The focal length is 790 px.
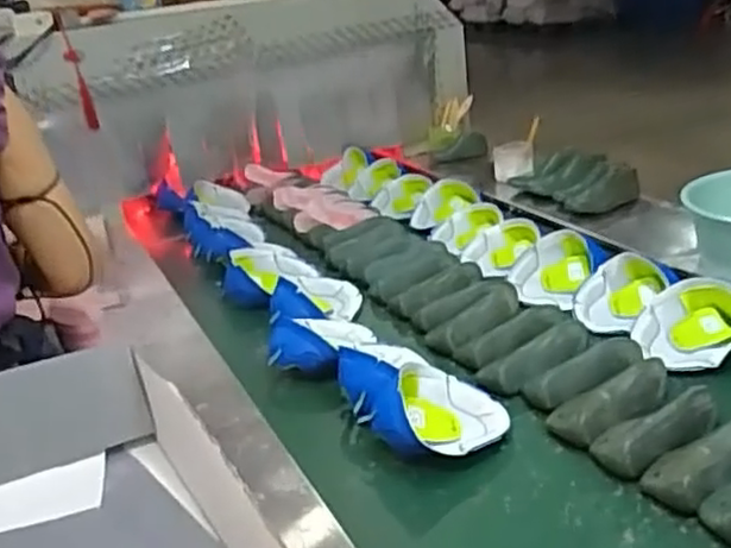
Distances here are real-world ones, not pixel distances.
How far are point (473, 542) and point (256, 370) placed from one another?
60.2cm

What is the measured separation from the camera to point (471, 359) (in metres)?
1.193

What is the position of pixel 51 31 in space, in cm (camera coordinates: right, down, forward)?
(-72.3, -55.5, 192.9)

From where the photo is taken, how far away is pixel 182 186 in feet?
7.754

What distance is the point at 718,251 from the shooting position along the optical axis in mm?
1384

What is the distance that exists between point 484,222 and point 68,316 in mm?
840

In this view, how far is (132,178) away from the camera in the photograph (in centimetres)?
215.7

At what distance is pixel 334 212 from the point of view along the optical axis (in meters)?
1.796

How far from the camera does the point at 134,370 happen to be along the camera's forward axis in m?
1.045

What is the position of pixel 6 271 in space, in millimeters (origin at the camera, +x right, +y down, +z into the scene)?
(-492, 2, 1123)

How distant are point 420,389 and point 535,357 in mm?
191

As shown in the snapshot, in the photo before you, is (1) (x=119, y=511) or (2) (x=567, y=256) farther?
(2) (x=567, y=256)

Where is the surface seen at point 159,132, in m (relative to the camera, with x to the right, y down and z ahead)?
(-0.523, -0.355, 2.099)

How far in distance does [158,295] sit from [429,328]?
61.0 cm

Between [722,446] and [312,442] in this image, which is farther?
[312,442]

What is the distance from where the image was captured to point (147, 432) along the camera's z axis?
1.047 m

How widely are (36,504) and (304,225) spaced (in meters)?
1.041

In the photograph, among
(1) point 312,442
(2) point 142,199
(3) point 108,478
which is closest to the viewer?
(3) point 108,478

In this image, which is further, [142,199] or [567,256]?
[142,199]

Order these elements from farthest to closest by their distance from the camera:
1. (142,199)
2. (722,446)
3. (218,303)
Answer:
(142,199) → (218,303) → (722,446)

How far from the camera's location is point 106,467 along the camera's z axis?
1.004 m

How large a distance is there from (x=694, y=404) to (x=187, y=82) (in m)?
1.620

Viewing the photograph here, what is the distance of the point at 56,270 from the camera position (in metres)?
1.194
